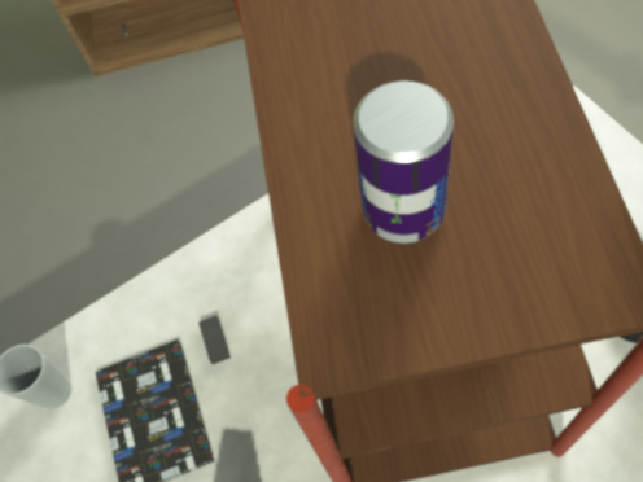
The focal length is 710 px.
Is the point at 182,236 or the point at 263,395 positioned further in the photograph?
the point at 182,236

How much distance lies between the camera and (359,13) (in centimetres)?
67.0

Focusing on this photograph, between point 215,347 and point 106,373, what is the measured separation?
0.157 meters

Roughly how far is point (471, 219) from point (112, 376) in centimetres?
65.1

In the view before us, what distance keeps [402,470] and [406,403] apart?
0.751 ft

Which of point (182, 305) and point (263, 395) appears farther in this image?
point (182, 305)

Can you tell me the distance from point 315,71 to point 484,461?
0.552 metres

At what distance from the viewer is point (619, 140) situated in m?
1.117

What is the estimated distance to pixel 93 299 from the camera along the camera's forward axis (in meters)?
1.836

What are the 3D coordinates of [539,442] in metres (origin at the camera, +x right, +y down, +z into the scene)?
(0.281, 0.259, 0.908)

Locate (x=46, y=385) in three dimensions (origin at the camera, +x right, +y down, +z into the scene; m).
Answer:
(-0.358, 0.188, 0.943)

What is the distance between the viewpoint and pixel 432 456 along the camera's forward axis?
36.02 inches

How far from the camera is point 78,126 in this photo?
2.104 m

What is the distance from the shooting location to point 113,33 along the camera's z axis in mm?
2242

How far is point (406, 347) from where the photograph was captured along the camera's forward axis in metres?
0.514

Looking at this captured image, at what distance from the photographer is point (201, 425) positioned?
96.9 centimetres

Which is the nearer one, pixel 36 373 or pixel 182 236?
pixel 36 373
